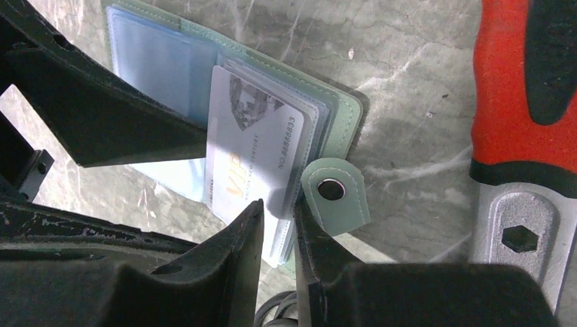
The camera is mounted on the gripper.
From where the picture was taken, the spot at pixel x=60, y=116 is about 152 millimeters away.
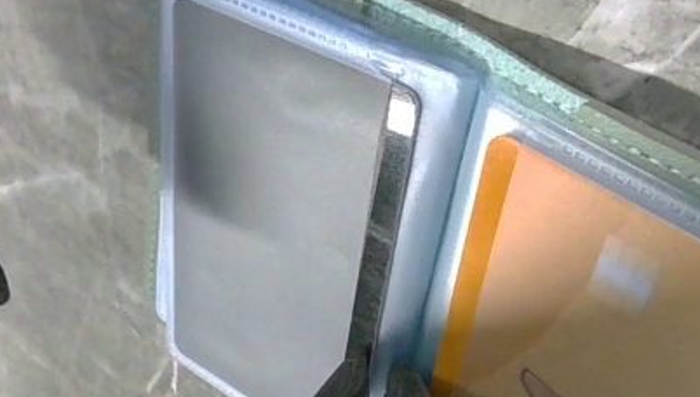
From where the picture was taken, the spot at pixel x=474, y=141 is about 116 millimeters away.
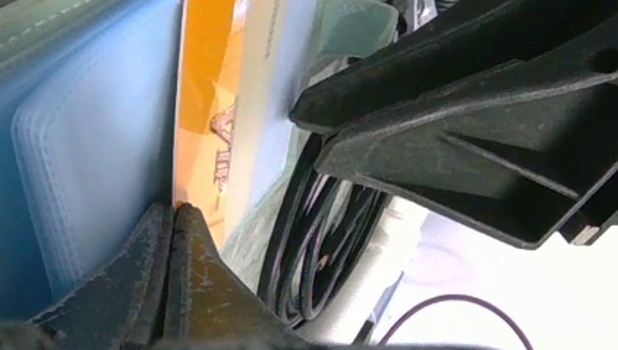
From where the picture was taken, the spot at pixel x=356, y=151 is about 188 millimeters away.
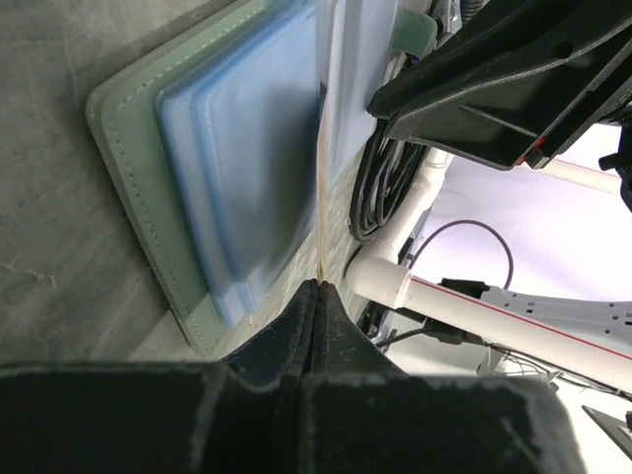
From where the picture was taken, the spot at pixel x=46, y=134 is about 77 millimeters away.
